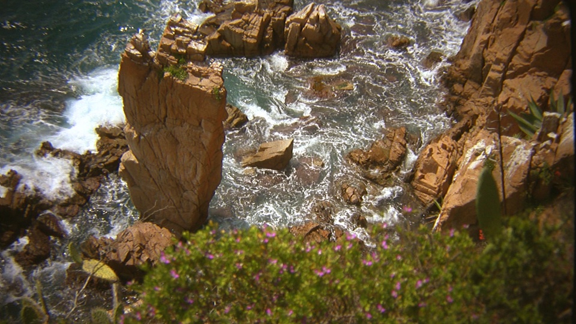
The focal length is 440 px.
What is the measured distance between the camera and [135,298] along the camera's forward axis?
14148 mm

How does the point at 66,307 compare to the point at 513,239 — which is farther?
the point at 66,307

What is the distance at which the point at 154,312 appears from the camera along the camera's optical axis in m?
8.31

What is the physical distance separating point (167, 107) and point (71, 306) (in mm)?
7042

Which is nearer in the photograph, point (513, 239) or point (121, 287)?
point (513, 239)

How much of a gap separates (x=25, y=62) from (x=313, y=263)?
2097 cm

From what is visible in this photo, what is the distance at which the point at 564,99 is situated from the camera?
1380cm

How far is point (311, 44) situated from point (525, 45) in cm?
1061

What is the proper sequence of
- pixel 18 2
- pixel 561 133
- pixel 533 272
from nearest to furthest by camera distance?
pixel 533 272, pixel 561 133, pixel 18 2

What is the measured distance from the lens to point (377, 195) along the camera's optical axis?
664 inches

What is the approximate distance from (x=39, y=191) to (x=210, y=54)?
439 inches

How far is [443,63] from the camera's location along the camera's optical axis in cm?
2198

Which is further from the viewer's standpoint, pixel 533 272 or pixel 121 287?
pixel 121 287

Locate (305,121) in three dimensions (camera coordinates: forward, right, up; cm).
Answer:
(2027, 81, 186)

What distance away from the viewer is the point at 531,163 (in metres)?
11.3

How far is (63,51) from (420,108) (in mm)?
18527

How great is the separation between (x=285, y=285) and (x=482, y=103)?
13264mm

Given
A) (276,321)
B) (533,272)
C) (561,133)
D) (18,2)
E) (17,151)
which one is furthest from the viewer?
(18,2)

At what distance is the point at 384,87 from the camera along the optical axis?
21656mm

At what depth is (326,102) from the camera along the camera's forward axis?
21.0 m

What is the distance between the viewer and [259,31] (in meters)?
23.3

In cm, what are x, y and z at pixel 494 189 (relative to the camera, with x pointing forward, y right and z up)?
(909, 423, -57)

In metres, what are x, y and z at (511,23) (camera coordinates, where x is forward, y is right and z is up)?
(16.44, 8.30, 5.14)
